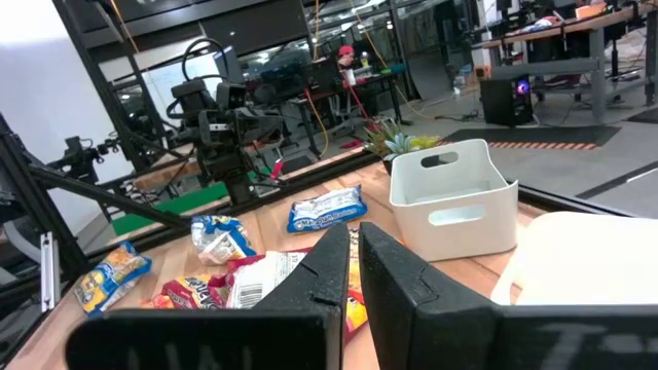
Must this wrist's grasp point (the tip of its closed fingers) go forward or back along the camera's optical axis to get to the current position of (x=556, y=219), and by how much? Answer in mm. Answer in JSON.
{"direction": "forward", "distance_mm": 159}

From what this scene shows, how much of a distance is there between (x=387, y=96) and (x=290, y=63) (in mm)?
1356

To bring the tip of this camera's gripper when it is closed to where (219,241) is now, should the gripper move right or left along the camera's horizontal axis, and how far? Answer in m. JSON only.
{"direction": "left", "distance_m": 0.176}

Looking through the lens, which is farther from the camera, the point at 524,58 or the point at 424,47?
the point at 424,47

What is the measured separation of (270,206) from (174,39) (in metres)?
4.53

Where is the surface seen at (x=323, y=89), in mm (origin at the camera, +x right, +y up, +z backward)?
(-46, 1086, -3863)

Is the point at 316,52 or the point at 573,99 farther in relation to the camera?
the point at 316,52

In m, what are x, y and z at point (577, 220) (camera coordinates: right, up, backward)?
(0.194, -0.028, -0.258)

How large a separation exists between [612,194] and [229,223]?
81.64 inches

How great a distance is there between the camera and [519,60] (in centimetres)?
331.7

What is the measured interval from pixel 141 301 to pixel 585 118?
11.307 feet

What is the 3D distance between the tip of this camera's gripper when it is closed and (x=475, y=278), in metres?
0.29

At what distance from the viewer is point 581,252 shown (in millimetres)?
248

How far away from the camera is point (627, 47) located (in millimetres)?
3188

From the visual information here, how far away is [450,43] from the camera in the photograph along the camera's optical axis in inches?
186.79

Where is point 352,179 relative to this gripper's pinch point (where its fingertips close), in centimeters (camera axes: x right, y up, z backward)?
(4.4, 3.0, -63.3)

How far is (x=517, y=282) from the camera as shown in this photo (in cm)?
25.0

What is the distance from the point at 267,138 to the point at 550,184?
6.748 ft

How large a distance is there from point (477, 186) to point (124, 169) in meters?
2.26

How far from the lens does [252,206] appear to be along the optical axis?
29.32 inches

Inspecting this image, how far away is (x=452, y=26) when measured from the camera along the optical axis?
184.90 inches

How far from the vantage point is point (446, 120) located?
3.90 m

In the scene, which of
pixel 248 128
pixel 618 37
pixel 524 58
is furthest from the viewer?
pixel 524 58

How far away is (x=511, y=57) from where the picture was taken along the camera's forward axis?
336.3cm

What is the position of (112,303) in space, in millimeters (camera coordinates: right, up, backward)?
(-330, -183, -512)

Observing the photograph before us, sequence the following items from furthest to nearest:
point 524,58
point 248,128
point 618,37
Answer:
point 524,58 > point 618,37 > point 248,128
